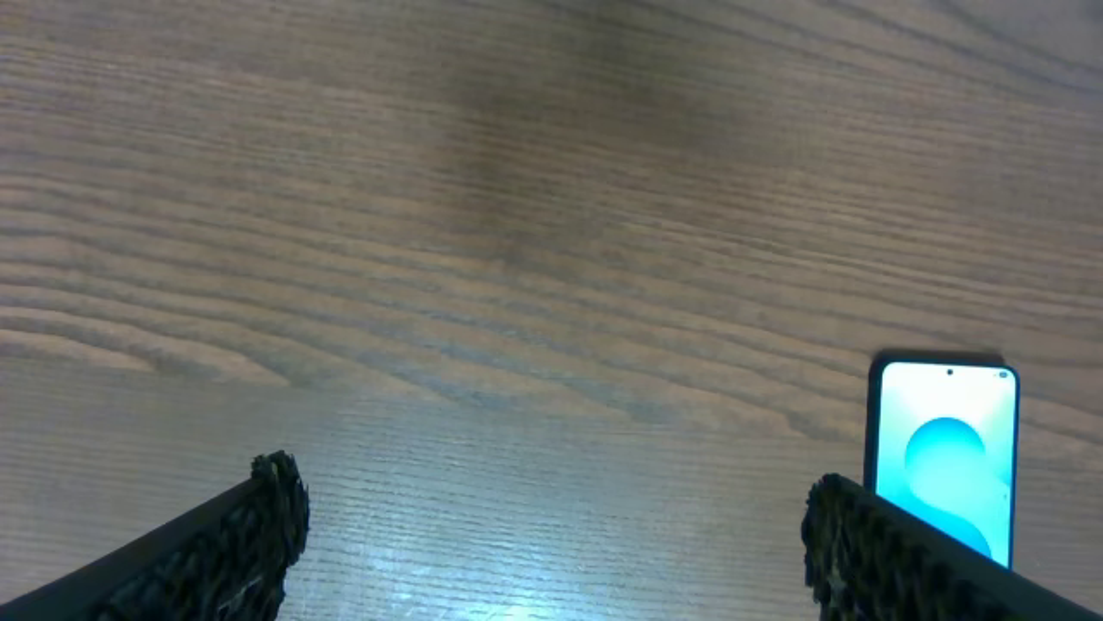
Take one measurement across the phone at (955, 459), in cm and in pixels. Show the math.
Actual span ≈ 7.6 cm
Opposite edges: (865, 455), (1015, 462)
Span in the image = √((1015 − 865)² + (462 − 455)²) = 150 px
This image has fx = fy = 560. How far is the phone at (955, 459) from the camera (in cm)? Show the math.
Depth = focal length × actual span / span in the image = 560 × 7.6 / 150 = 28.4 cm
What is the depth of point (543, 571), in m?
0.267
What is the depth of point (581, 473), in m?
0.270
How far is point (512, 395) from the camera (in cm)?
26.8
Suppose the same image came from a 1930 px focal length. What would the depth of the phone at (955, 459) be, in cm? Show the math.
Depth = focal length × actual span / span in the image = 1930 × 7.6 / 150 = 97.8 cm
